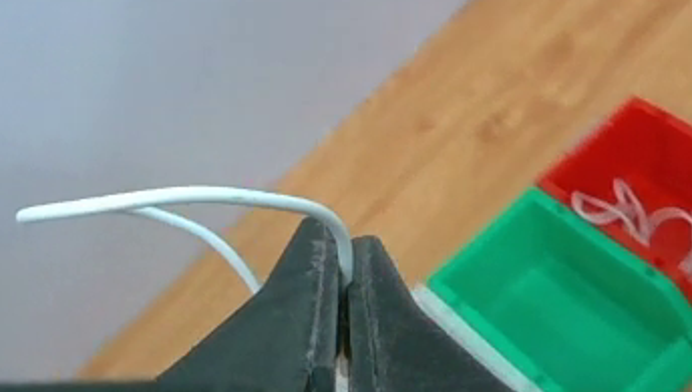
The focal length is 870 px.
Is point column 491, row 342 farther from the camera than point column 361, row 282? Reply YES or NO.
YES
How far off is point column 602, row 97 from whoever took this picture in cm? No need to be exact. Number only.
84
So how far is point column 397, row 127 from point column 491, row 342 in cm? No need to be exact. Number only.
32
Which is farther out, point column 174, row 163 or point column 425, row 55?
point column 425, row 55
